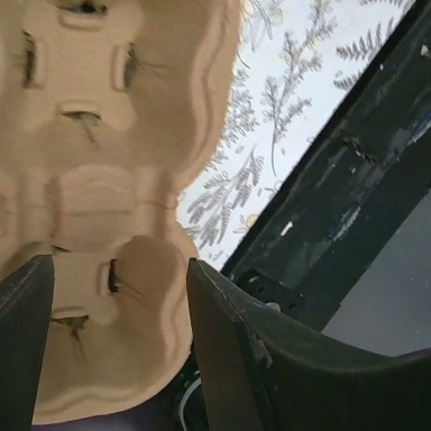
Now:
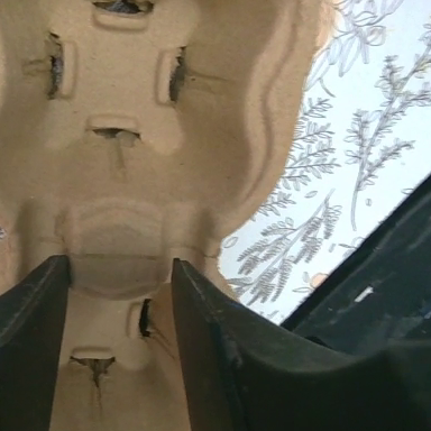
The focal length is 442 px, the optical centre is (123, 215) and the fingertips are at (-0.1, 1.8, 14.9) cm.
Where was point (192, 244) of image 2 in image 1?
[154, 200]
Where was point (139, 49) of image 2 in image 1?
[97, 45]
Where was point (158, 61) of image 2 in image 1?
[113, 54]
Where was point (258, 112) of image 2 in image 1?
[200, 91]
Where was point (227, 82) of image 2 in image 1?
[173, 68]
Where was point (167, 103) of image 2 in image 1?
[122, 89]
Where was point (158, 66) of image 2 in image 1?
[114, 59]
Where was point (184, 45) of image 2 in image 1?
[133, 41]
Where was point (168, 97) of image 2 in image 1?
[123, 83]
